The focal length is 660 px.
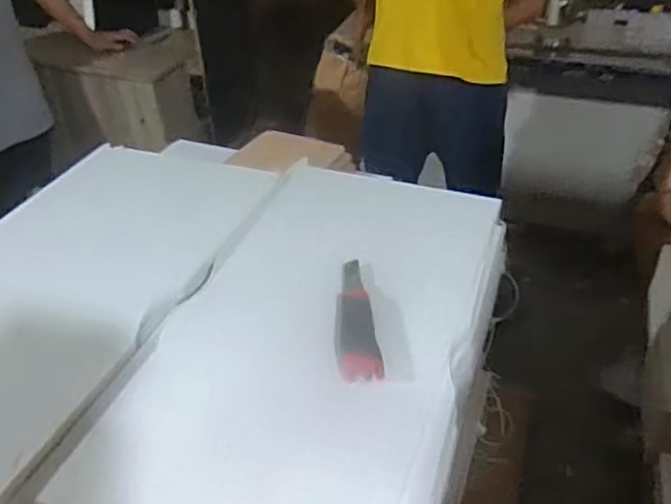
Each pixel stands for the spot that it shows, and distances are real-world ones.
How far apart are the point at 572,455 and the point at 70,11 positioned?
7.269 feet

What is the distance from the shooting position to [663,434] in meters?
1.494

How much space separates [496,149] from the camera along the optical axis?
171.2 cm

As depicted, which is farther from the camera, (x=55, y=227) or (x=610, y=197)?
(x=610, y=197)

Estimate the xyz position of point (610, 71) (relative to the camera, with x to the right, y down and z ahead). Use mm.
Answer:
(759, -497, 1821)

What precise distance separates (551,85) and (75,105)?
1504mm

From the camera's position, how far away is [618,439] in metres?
1.897

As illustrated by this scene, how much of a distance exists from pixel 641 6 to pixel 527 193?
2.032 feet

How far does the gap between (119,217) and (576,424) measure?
154.0cm

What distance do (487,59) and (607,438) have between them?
1144mm

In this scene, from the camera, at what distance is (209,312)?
71.9 centimetres

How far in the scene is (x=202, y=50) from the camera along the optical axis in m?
2.809

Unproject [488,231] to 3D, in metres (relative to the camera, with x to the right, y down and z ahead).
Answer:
(0.189, -0.026, 0.817)

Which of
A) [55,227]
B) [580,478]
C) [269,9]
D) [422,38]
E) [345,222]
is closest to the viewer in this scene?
[345,222]

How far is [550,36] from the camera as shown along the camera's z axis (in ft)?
6.426

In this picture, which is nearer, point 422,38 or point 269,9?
point 422,38

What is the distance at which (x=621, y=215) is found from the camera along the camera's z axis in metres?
2.074

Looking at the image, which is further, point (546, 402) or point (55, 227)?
point (546, 402)

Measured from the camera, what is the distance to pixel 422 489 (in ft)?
1.827

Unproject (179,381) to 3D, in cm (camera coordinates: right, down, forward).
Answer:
(-15.5, 12.9, 65.6)

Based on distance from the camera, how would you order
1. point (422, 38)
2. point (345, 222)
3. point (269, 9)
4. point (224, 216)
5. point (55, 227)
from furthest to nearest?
point (269, 9)
point (422, 38)
point (224, 216)
point (55, 227)
point (345, 222)

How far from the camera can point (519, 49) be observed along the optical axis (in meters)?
2.020

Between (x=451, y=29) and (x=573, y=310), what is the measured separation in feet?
3.237
